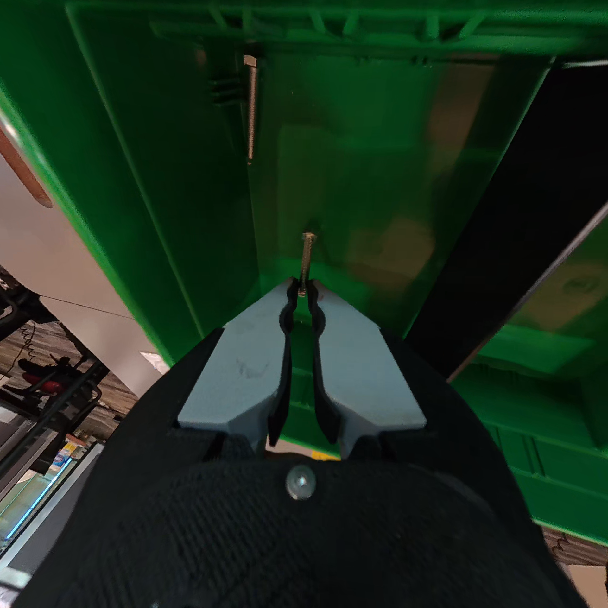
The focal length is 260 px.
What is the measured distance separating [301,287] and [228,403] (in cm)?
8.3

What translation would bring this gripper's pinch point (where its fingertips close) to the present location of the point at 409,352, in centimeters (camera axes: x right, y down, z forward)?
(3.6, 3.1, -6.8)

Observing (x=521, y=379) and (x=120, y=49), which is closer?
(x=120, y=49)

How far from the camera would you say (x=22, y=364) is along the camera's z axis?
6.529 ft

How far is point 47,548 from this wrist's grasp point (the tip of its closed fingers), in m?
1.045

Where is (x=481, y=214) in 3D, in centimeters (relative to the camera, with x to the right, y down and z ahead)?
(8.9, -4.5, 12.8)

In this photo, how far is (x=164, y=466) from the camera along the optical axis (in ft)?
0.183

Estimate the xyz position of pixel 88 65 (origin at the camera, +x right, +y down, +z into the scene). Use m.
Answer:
(-0.060, -0.066, 0.071)

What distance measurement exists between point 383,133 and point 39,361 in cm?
487.7

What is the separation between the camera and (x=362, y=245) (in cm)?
17.1

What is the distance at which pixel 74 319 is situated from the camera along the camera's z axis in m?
0.397

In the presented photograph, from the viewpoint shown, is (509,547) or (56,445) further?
(56,445)

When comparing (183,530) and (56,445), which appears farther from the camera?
(56,445)

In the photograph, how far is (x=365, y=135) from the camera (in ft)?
0.421

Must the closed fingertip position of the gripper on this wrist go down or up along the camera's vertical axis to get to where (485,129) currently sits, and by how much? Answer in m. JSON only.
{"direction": "up", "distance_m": 0.064}

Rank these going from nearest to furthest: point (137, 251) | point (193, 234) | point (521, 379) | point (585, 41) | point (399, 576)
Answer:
point (399, 576), point (585, 41), point (137, 251), point (193, 234), point (521, 379)

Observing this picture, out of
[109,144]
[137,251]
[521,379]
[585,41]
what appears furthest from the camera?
[521,379]

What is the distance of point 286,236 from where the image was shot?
0.181 metres

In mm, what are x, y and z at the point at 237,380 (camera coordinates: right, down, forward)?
(-20, 23, 75)

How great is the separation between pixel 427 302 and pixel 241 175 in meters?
0.147

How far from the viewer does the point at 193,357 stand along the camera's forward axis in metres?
0.083

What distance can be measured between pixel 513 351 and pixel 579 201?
6.73 inches

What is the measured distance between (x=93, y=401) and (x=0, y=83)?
10.153 feet

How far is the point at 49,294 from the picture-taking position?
360mm

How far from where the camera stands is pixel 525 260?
0.085 m

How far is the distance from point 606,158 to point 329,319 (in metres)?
0.086

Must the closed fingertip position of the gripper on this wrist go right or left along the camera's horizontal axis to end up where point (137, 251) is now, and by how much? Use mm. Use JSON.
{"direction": "left", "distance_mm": 66}
